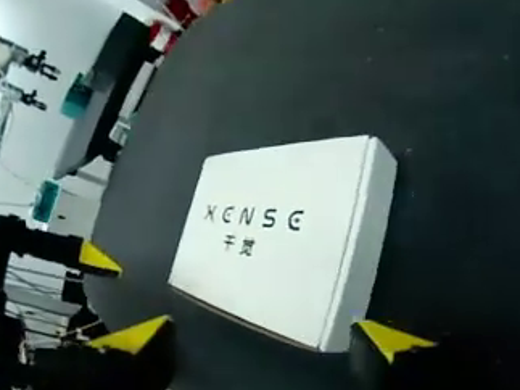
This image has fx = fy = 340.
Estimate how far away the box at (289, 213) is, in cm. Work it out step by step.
True size ≈ 14.5 cm
Opposite edges: (258, 329), (309, 142)
Size in pixels = √((309 - 258)² + (329 - 142)²) = 194 px
Distance = focal length · true size / size in pixels = 340 · 14.5 / 194 = 25.4 cm
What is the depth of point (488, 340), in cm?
14.8
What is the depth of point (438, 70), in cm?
23.5
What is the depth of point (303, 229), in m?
0.234
